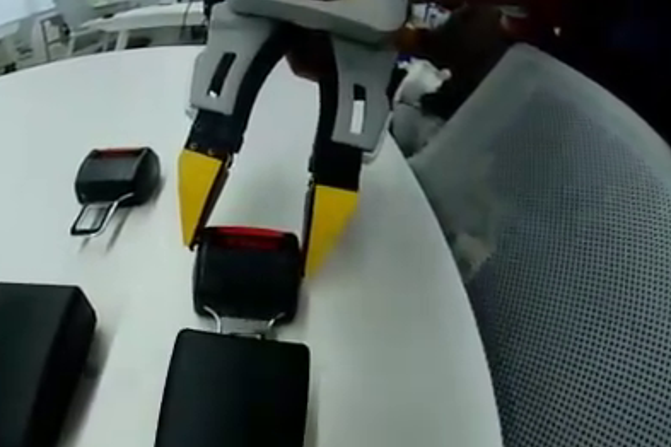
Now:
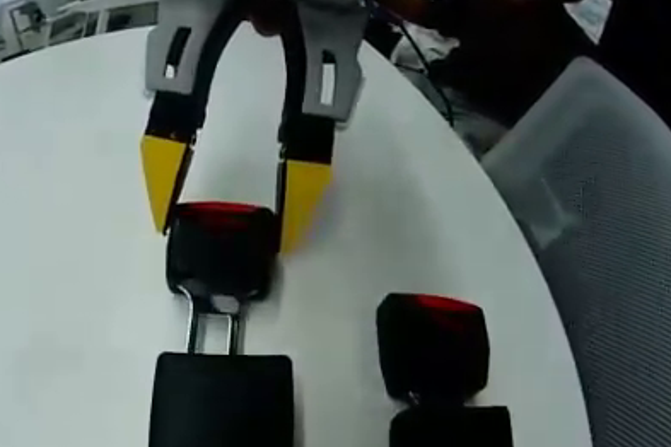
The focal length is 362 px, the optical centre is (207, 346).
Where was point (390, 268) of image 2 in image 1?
hidden
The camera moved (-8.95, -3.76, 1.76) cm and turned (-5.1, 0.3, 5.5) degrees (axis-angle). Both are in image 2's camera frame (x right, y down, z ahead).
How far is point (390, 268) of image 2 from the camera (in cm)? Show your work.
Match in image 1: hidden, so can't triangulate
Depth ≈ 18.7 cm
